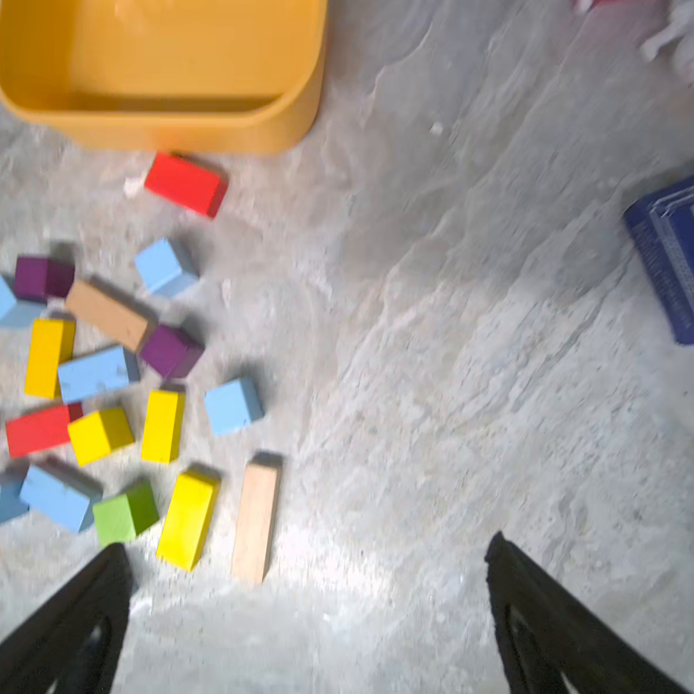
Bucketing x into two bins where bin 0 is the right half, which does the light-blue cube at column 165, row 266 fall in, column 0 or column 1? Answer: Column 1
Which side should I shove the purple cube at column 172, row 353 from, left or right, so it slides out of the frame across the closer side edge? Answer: Right
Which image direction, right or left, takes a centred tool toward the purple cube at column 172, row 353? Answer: Left
